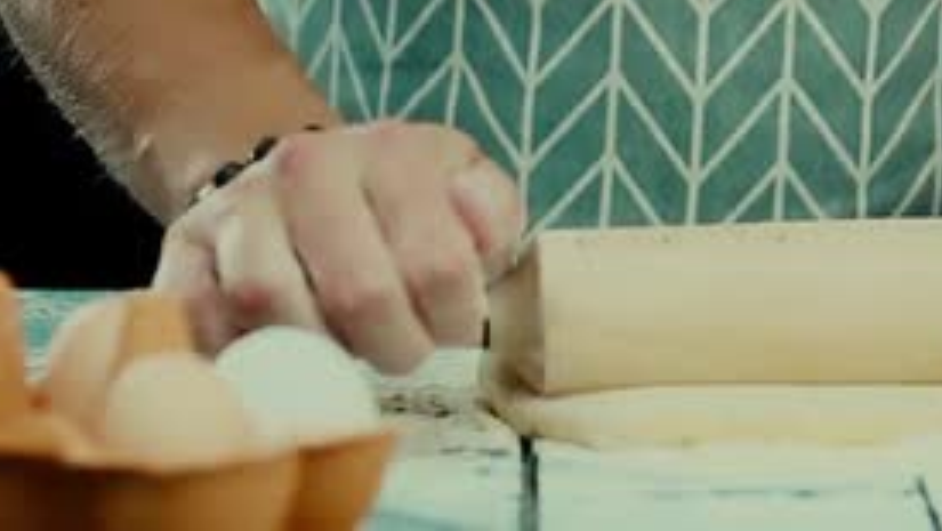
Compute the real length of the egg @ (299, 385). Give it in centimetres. 5.5 cm
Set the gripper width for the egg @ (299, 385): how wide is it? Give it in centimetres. 3.8 cm
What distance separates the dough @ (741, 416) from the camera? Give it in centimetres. 200.1 cm
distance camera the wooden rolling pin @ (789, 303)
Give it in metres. 2.012 m
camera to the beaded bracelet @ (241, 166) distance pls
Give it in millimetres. 2111 mm
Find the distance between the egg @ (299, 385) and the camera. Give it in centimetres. 172.9 cm
